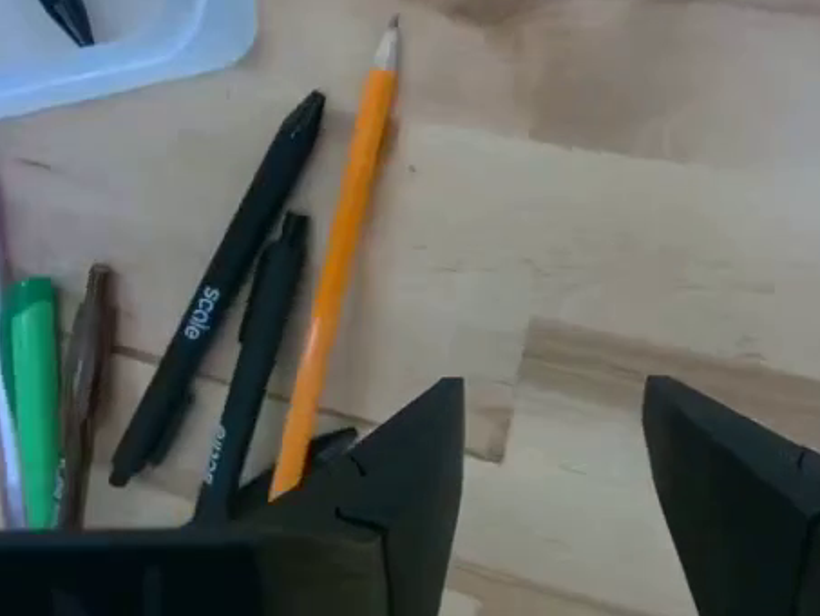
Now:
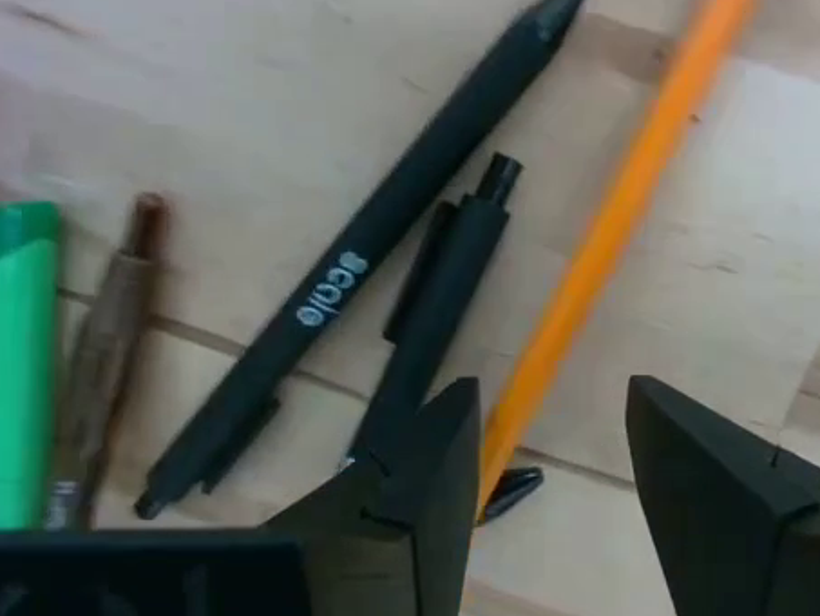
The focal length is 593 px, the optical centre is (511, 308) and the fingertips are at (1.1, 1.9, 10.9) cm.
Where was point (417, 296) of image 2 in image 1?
[252, 310]
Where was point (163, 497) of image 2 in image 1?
[121, 467]
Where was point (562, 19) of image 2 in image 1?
[309, 120]
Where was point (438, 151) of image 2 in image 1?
[253, 216]
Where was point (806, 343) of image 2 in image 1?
[519, 318]
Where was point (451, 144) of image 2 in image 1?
[260, 210]
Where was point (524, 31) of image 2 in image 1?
[283, 135]
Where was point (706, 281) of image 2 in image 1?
[442, 280]
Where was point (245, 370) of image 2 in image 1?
[164, 375]
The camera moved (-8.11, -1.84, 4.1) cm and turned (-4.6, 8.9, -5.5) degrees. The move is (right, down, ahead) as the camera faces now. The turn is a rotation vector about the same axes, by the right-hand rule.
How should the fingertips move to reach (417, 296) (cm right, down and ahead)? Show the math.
Match in image 1: (252, 310)
Lens distortion: small
With the camera's turn undone = (252, 310) rotated by (4.6, -8.9, 5.5) degrees = (135, 229)
Disparity in x = 135 - 417 = -282 px
Pixels from centre = 135 - 511 = -376 px
Depth = (focal length × move right - pixels from centre × move ahead) / disparity = (593 × (-8.11) - (-376) × 4.1) / (-282) = (-4809.23 - (-1541.6)) / (-282) = -3267.63 / (-282) = 11.6 cm
Right of the camera = (x - centre x) × depth / focal length = (417 - 511) × 11.6 / 593 = -1.8 cm
Down from the camera = (y - centre y) × depth / focal length = (296 - 308) × 11.6 / 593 = -0.2 cm
From the fingertips = (right, down, depth) - fingertips = (-1.8, -0.2, 11.6) - (1.1, 1.9, 10.9) = (-2.9, -2.1, 0.7) cm
Between the fingers? maybe
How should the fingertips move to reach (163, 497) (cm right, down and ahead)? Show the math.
Match in image 1: (121, 467)
Lens distortion: small
With the camera's turn undone = (121, 467) rotated by (4.6, -8.9, 5.5) degrees = (-32, 387)
Disparity in x = -32 - 163 = -195 px
Pixels from centre = -32 - 511 = -543 px
Depth = (focal length × move right - pixels from centre × move ahead) / disparity = (593 × (-8.11) - (-543) × 4.1) / (-195) = (-4809.23 - (-2226.3)) / (-195) = -2582.93 / (-195) = 13.2 cm
Right of the camera = (x - centre x) × depth / focal length = (163 - 511) × 13.2 / 593 = -7.7 cm
Down from the camera = (y - centre y) × depth / focal length = (497 - 308) × 13.2 / 593 = 4.2 cm
From the fingertips = (right, down, depth) - fingertips = (-7.7, 4.2, 13.2) - (1.1, 1.9, 10.9) = (-8.8, 2.3, 2.3) cm
Between the fingers? no
